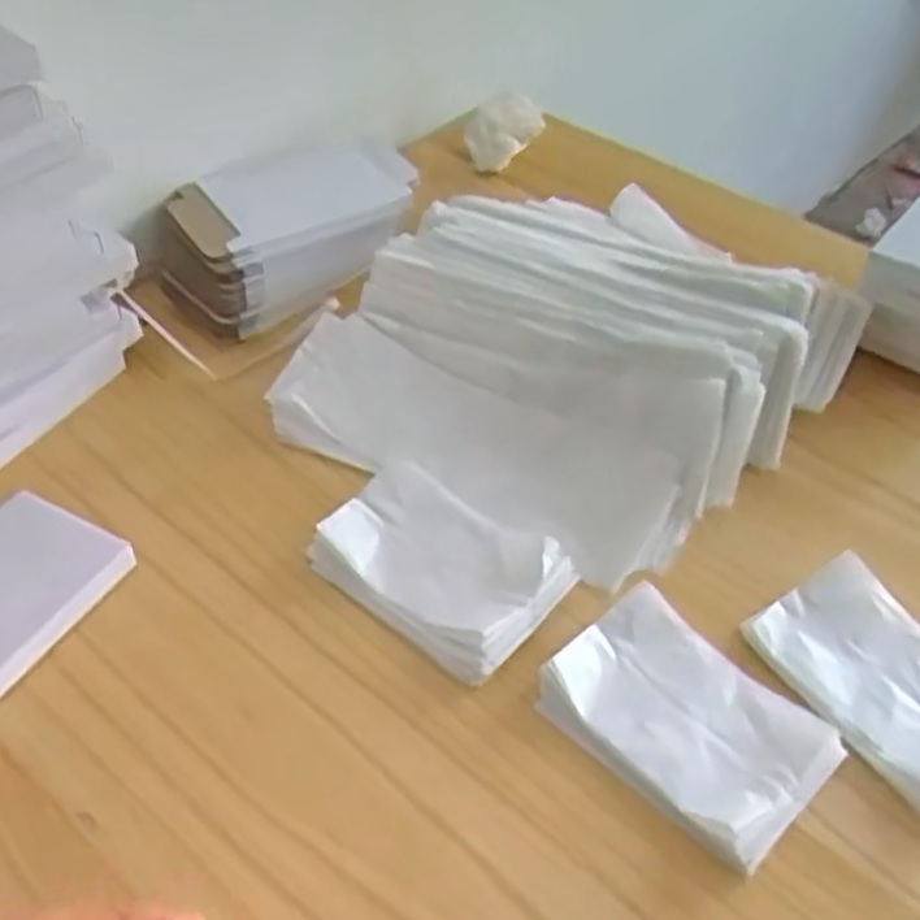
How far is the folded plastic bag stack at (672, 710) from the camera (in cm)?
47.7
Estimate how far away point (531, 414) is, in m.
0.602
